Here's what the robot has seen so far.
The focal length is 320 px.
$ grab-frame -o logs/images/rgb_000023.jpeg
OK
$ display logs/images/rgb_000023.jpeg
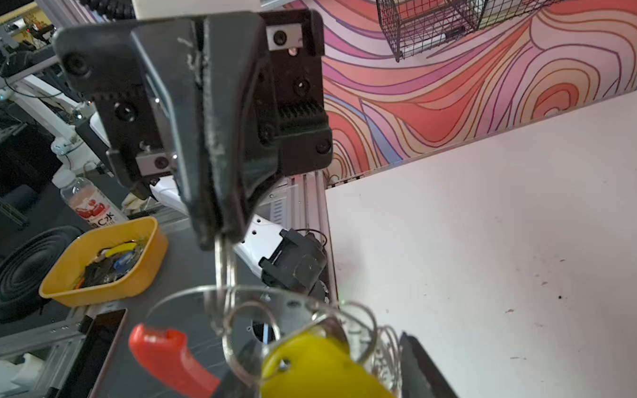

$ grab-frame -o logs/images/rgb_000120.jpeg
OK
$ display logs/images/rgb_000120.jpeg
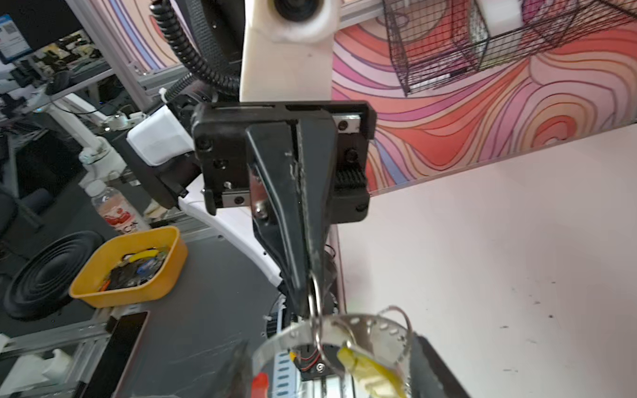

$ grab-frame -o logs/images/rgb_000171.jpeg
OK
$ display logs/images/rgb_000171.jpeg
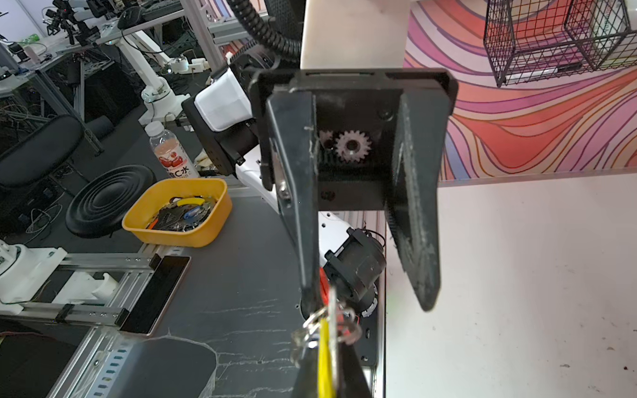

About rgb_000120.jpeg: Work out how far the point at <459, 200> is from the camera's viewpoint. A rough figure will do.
67 cm, roughly.

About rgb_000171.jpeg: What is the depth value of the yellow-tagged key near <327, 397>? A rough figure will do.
Looks like 7 cm.

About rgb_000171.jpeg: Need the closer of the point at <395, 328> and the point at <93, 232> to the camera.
It looks like the point at <395, 328> is nearer.

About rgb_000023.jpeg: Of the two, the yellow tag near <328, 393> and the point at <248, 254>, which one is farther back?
Farther: the point at <248, 254>

